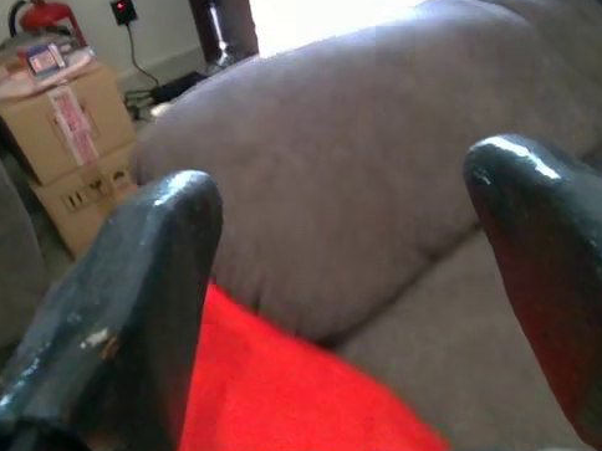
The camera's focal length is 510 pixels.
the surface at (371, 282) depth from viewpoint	40.5 cm
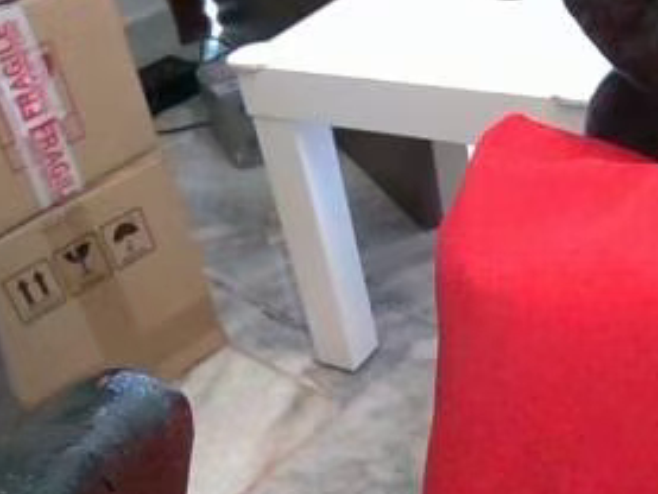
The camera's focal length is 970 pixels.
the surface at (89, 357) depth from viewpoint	97.8 cm
